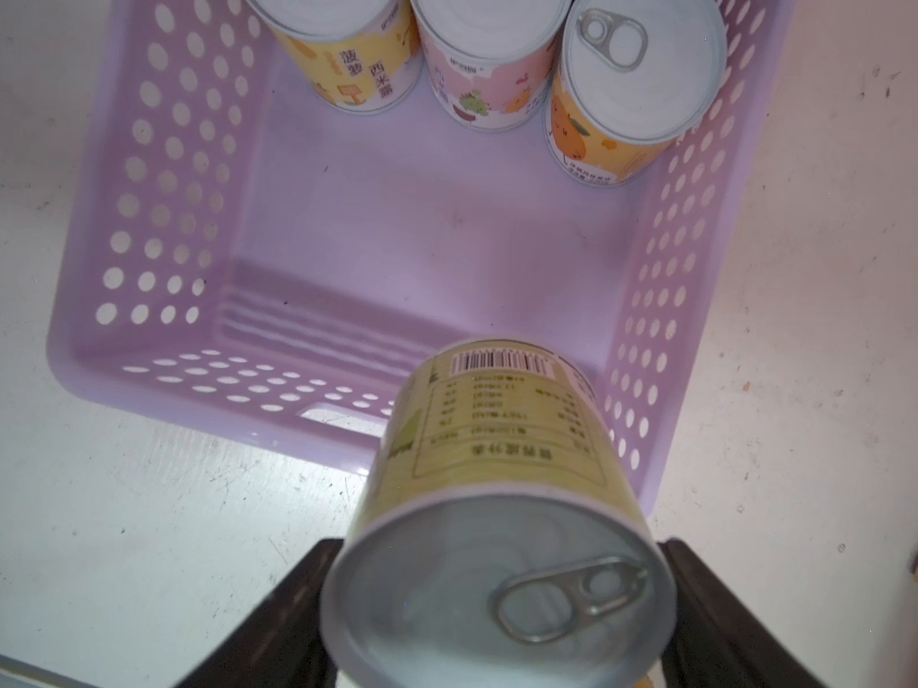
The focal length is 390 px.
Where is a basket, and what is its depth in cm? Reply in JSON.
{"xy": [155, 196], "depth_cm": 17.4}
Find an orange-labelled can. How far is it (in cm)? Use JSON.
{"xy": [625, 101], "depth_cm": 17.9}
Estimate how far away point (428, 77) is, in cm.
23.1
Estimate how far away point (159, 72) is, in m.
0.164
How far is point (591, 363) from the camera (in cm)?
24.4
